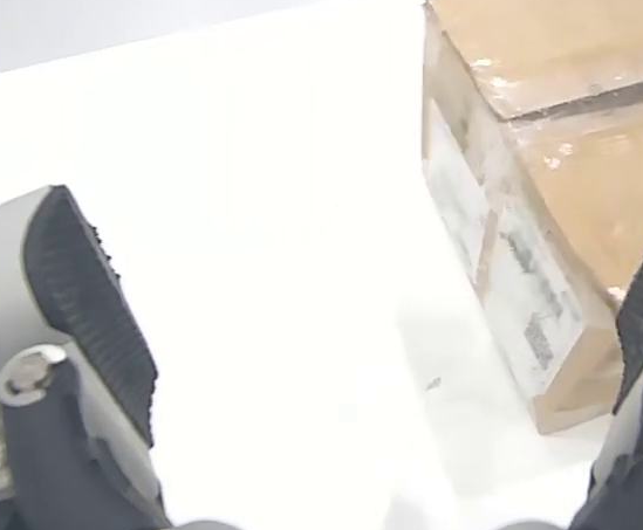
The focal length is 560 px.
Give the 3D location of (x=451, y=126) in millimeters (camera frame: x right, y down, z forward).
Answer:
(84, -89, 349)

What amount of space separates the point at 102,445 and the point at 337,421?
12.05 inches

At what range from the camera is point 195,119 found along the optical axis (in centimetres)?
53.3

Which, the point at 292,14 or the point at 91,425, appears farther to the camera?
the point at 292,14

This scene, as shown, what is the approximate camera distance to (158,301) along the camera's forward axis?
0.436 meters

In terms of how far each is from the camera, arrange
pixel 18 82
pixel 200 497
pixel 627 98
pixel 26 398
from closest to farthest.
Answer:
pixel 26 398, pixel 627 98, pixel 200 497, pixel 18 82

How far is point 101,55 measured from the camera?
594mm

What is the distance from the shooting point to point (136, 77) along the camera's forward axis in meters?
0.572

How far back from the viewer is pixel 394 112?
1.675ft

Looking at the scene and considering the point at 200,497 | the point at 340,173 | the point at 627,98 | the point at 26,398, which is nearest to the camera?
the point at 26,398

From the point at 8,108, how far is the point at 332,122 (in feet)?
1.084

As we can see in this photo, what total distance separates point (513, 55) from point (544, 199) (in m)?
0.103

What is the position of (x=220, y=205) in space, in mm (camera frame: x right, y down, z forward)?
(-85, -51, 477)

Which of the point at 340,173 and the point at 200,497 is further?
the point at 340,173

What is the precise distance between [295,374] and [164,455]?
9.6cm

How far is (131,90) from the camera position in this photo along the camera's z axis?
0.561 m

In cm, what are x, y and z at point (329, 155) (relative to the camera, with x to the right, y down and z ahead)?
(0.7, -9.8, 49.3)

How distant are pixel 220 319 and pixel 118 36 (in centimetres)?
149.3

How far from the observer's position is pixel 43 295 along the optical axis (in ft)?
0.302

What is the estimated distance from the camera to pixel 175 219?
0.475 m

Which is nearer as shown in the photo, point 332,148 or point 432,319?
point 432,319

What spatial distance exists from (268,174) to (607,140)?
0.294 metres

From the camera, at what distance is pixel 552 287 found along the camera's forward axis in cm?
26.5
